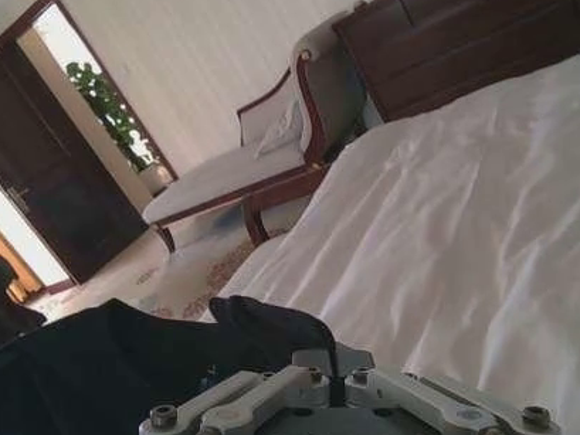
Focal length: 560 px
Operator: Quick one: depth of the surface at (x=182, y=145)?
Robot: 4517 mm
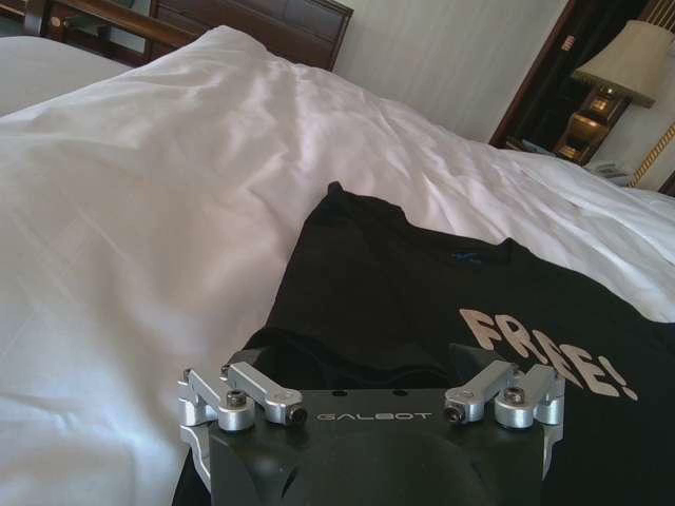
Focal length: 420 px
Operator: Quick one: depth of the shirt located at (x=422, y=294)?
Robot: 342 mm
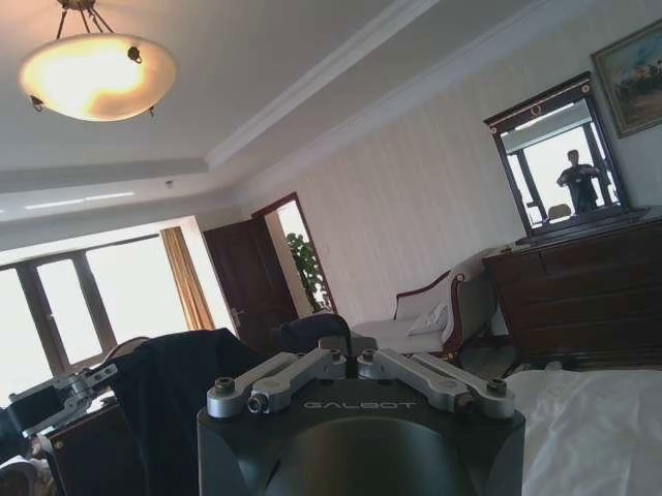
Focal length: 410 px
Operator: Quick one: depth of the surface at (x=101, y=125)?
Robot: 2660 mm
